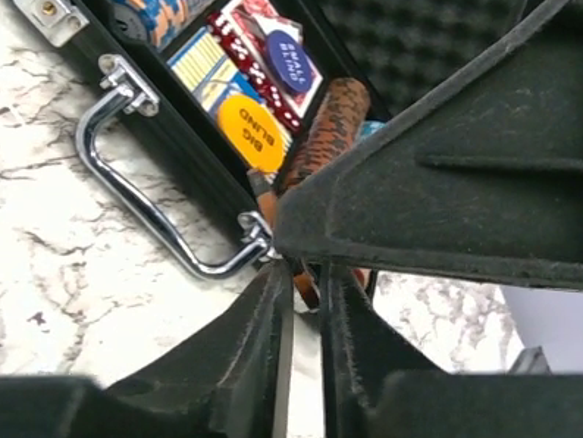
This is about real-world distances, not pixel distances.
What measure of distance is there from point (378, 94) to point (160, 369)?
437mm

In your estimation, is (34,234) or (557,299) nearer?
(34,234)

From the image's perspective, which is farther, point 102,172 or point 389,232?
point 102,172

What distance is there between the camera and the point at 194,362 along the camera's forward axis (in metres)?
0.09

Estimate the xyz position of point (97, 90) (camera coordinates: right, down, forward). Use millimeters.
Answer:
(-97, -65, 295)

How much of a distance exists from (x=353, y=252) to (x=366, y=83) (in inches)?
14.98

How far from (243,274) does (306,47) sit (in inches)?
7.90

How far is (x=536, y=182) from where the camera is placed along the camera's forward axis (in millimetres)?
120

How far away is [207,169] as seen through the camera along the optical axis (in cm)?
30.5

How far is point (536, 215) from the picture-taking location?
0.12 metres

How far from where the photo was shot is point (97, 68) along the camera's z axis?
0.28 m

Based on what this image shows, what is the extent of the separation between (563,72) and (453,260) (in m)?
0.05

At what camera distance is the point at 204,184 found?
1.021 feet

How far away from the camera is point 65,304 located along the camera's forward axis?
24.9 centimetres

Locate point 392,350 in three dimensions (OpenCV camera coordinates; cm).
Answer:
(1.6, 2.0, 8.8)

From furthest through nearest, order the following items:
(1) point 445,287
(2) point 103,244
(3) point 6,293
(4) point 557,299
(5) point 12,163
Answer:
(4) point 557,299, (1) point 445,287, (2) point 103,244, (5) point 12,163, (3) point 6,293

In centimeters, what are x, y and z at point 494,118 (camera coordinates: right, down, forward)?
(4.5, -2.2, 12.4)

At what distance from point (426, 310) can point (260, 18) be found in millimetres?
296

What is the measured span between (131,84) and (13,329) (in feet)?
0.39

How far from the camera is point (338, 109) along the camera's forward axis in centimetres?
41.9

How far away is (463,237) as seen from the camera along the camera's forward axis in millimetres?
121

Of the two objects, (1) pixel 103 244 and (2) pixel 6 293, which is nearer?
(2) pixel 6 293

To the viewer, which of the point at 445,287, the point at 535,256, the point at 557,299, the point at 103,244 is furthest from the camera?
the point at 557,299
